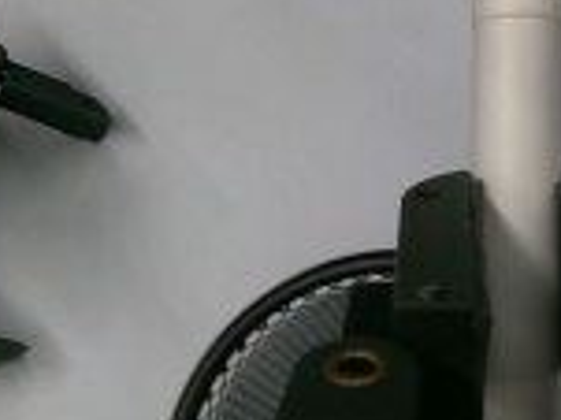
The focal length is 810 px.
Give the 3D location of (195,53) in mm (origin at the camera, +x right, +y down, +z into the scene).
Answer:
(-34, -65, 346)

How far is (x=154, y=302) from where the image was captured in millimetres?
303

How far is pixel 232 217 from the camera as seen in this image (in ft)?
1.009

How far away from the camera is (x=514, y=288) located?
94 millimetres

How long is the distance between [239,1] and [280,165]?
85 mm

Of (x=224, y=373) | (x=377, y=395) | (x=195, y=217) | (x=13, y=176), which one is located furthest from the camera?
(x=13, y=176)

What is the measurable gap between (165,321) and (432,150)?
11.3cm

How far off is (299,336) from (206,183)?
0.477ft

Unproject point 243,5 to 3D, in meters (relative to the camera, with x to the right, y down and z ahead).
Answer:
(-0.014, -0.087, 0.349)

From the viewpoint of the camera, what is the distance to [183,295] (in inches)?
11.83

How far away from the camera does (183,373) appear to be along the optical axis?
288mm

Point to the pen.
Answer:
(518, 13)

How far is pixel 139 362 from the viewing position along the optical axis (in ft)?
0.969

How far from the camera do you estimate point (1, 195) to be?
0.346 metres

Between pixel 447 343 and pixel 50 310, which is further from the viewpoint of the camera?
pixel 50 310

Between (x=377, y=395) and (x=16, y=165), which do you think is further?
(x=16, y=165)

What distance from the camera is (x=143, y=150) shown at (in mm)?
333

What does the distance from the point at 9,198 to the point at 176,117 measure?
0.239 feet
